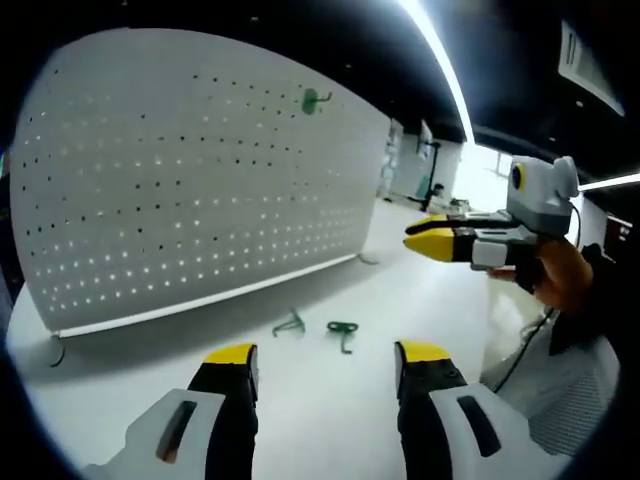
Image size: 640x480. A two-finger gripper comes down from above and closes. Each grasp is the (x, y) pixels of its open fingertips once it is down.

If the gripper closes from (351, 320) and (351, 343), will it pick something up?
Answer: Yes

